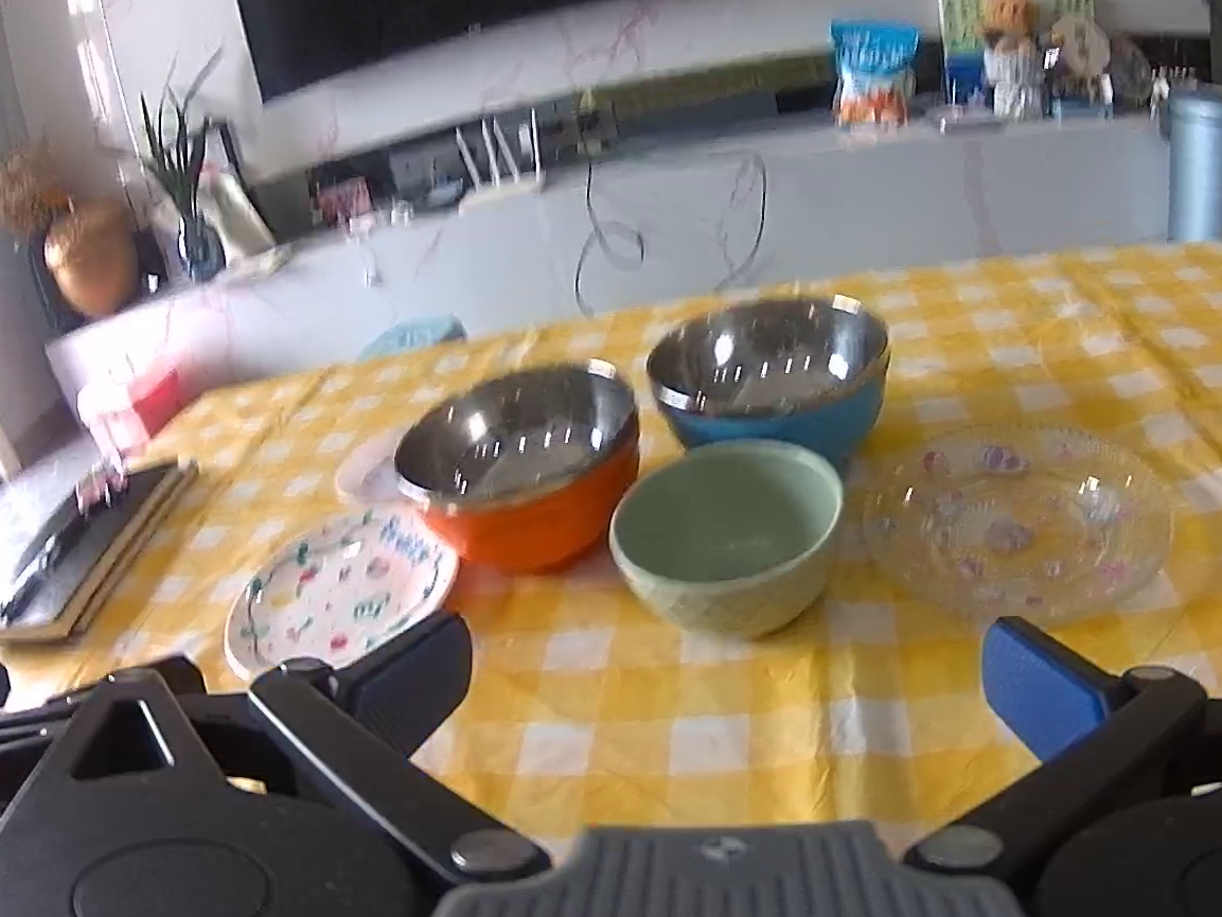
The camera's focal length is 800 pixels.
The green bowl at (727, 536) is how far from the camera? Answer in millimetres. 363 millimetres
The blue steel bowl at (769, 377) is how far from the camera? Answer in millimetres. 433 millimetres
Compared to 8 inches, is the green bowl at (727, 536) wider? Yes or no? No
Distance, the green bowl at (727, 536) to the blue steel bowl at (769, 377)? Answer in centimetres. 10.7 centimetres
